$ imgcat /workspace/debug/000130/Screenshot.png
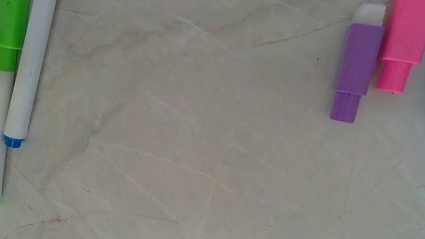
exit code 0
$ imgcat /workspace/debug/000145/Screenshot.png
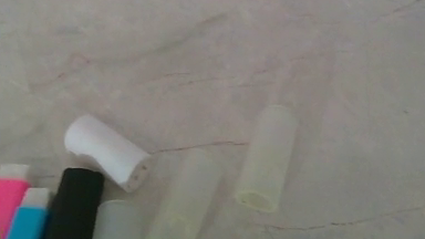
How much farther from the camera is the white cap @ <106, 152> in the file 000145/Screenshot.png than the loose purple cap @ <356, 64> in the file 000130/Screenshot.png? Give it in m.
0.024
